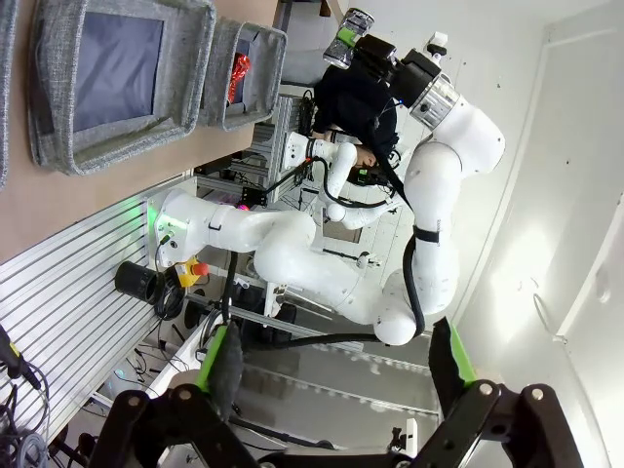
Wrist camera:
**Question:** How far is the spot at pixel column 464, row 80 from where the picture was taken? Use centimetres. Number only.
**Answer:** 303.3

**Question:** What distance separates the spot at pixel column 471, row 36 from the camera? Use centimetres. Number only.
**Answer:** 285.6

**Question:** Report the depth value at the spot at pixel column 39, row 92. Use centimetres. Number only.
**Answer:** 26.1

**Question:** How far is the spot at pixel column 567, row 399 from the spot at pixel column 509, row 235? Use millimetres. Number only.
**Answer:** 1847

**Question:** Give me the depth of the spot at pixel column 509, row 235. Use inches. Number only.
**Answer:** 120.8

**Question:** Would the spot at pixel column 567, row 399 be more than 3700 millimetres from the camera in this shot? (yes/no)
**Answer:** No.

